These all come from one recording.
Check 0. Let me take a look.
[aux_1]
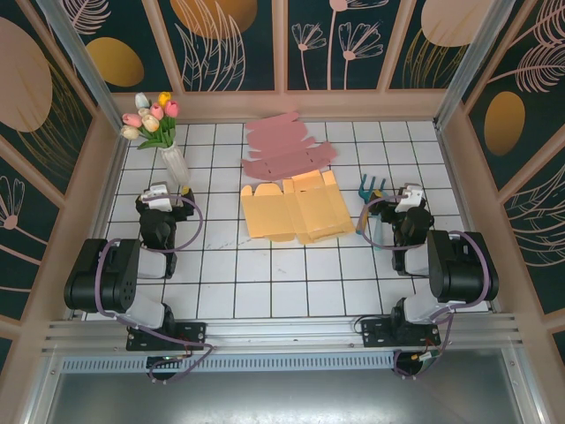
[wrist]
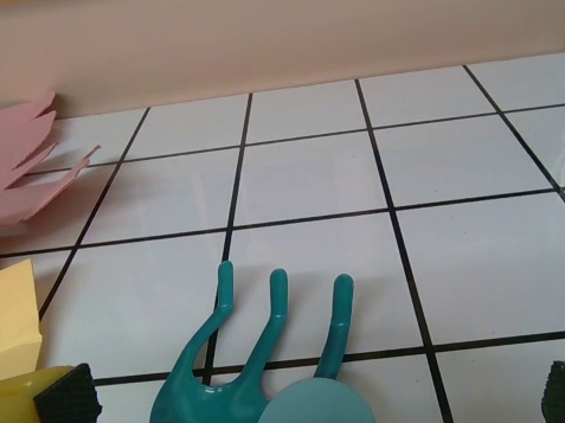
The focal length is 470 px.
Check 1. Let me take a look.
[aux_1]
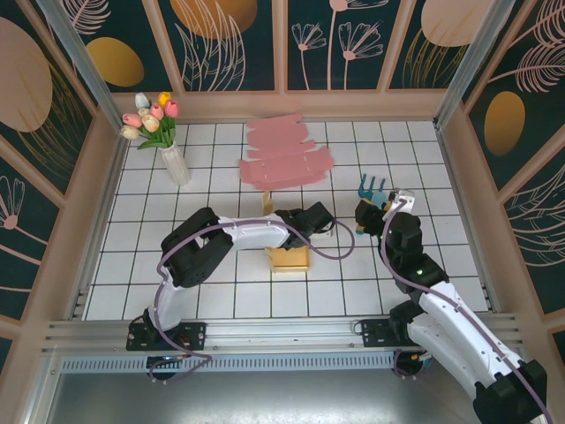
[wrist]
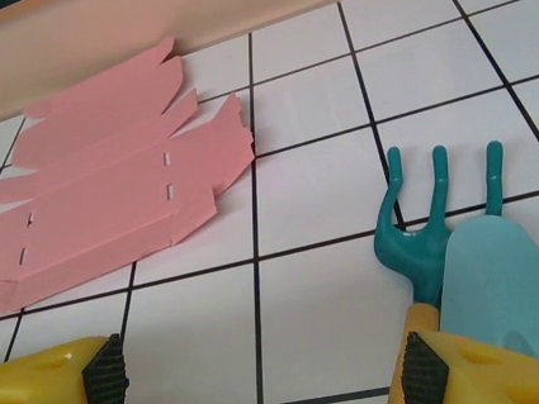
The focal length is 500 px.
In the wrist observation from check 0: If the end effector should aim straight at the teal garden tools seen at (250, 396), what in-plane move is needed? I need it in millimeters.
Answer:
Just 26 mm to the left and 79 mm down.
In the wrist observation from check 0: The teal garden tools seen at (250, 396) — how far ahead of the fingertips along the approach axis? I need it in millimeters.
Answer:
Estimated 71 mm.
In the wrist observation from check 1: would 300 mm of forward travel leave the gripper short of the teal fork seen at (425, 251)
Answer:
Nope
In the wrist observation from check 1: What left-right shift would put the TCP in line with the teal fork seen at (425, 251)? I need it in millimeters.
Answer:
Maybe 99 mm to the right.
